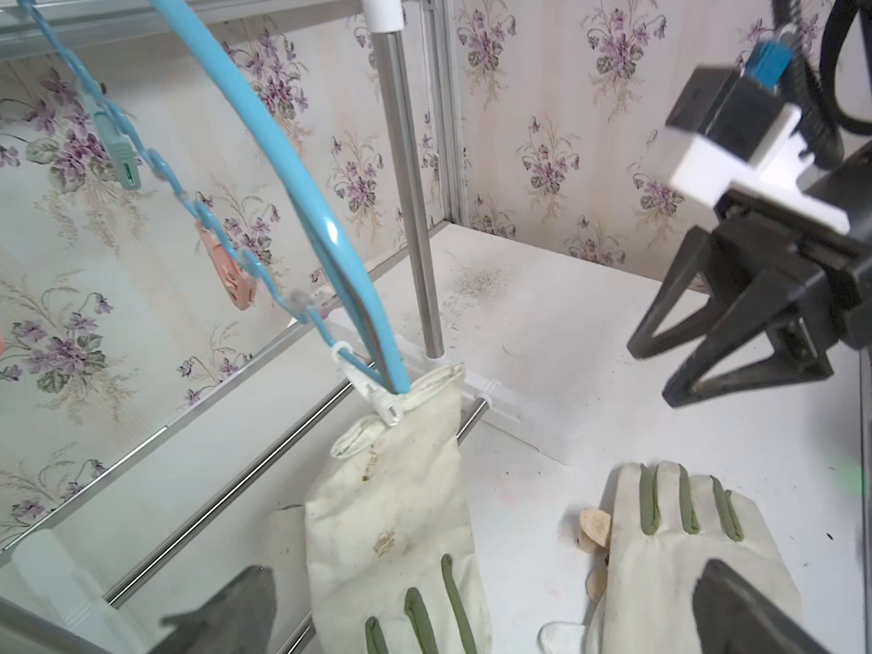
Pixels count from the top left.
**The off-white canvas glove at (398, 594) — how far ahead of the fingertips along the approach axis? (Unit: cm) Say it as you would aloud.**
twelve centimetres

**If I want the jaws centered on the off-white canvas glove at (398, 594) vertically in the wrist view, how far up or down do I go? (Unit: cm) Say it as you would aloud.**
down by nineteen centimetres

